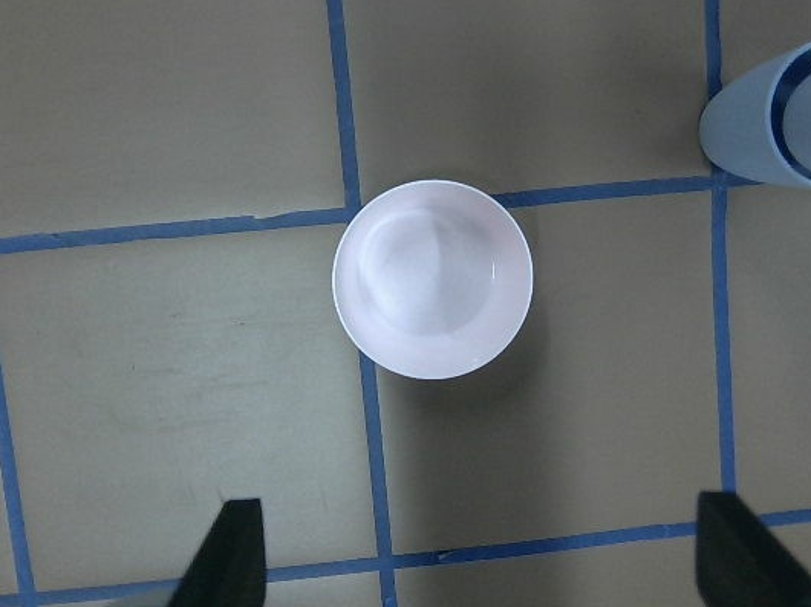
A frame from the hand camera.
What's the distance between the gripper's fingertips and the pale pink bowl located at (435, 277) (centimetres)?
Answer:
30.6 cm
